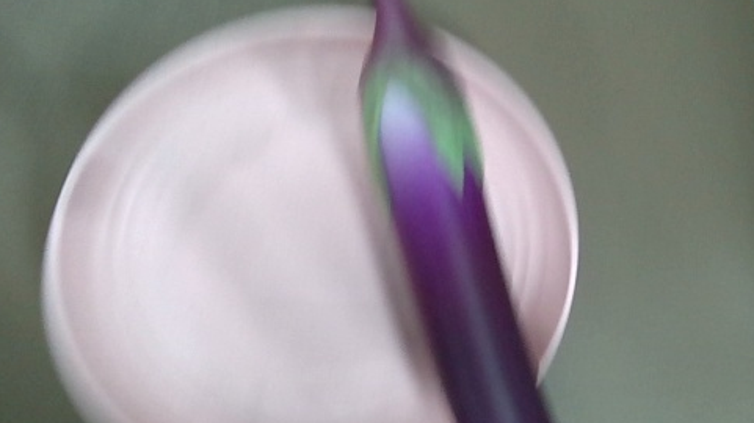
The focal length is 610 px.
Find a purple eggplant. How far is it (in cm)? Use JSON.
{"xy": [417, 126], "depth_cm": 19.3}
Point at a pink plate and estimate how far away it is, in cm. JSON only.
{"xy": [229, 314], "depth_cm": 24.3}
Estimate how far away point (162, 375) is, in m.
0.24
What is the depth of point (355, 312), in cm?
25.6
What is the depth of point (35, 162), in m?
0.21
